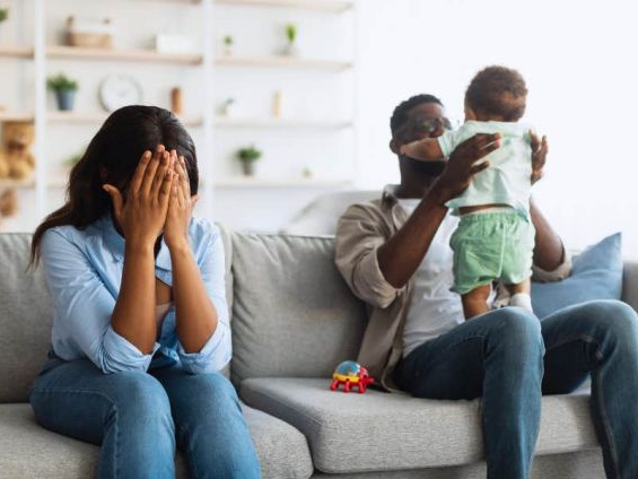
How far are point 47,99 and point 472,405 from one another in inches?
168

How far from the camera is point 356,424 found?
6.25ft

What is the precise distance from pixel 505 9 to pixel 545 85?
63cm

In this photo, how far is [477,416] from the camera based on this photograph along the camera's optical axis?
2.01 meters

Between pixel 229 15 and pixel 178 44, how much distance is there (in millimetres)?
474

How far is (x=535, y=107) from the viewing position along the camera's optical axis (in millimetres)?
4402

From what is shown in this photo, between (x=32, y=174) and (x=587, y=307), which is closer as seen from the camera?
(x=587, y=307)

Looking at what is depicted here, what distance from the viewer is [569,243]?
4320mm

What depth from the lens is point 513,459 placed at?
188cm

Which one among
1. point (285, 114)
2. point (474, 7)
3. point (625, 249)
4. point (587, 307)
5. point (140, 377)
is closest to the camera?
point (140, 377)

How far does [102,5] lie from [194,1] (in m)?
0.56

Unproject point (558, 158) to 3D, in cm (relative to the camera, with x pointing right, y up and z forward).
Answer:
(110, 37, 432)

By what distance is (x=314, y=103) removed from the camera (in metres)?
6.23

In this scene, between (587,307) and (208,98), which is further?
(208,98)

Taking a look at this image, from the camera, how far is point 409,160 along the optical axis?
2486 millimetres

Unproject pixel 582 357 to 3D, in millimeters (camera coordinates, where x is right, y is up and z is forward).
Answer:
(582, -261, 2088)

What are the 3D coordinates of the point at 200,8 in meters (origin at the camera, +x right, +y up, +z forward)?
(-0.74, 1.44, 5.88)

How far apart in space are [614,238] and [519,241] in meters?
0.49

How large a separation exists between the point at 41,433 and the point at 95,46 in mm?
4122

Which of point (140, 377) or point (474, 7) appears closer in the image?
point (140, 377)

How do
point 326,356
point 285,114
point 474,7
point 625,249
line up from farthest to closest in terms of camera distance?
1. point 285,114
2. point 474,7
3. point 625,249
4. point 326,356

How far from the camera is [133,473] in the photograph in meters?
1.49

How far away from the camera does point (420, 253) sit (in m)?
2.20
